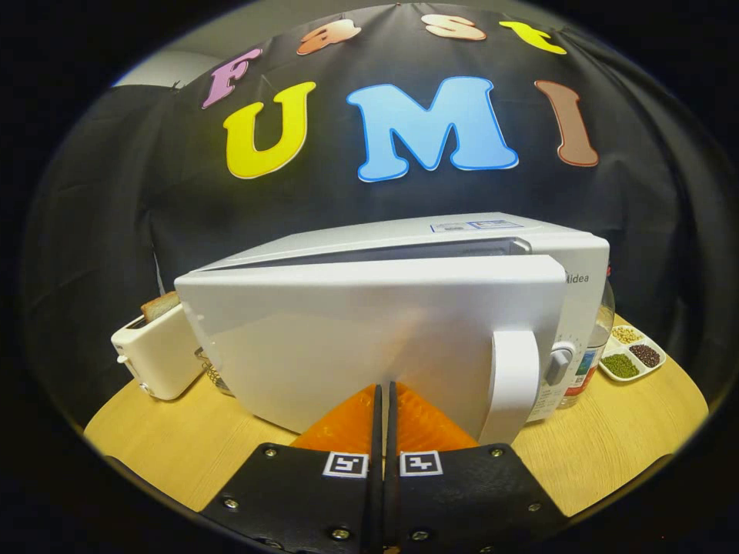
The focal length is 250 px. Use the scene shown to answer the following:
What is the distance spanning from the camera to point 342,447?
7.6 cm

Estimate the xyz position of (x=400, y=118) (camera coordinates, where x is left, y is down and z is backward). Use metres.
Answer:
(-0.058, -0.395, -0.439)

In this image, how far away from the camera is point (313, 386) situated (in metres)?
0.166

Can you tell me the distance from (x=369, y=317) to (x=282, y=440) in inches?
10.13

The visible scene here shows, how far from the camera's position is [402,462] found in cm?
6.1

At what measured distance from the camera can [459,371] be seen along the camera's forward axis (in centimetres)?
12.1

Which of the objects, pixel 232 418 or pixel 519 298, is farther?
pixel 232 418

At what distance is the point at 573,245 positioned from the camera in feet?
0.378

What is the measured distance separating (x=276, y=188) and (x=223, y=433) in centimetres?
59.1

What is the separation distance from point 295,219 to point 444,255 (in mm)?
502

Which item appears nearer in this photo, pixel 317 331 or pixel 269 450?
pixel 269 450

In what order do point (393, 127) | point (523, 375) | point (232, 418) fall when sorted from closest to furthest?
1. point (523, 375)
2. point (232, 418)
3. point (393, 127)

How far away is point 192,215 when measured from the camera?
2.018 feet

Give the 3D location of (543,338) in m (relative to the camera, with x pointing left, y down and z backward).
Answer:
(-0.087, 0.035, -0.102)

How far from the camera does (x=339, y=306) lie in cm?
12.7

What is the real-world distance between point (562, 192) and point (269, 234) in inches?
27.60

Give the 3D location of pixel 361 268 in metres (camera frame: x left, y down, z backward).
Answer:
(0.004, -0.005, -0.126)

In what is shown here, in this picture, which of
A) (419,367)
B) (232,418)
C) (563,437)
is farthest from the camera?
(232,418)

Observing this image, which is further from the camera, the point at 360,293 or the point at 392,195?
the point at 392,195

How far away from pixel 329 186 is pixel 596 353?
588mm

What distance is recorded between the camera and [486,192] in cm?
45.1

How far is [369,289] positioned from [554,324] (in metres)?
0.094

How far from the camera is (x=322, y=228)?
572 mm
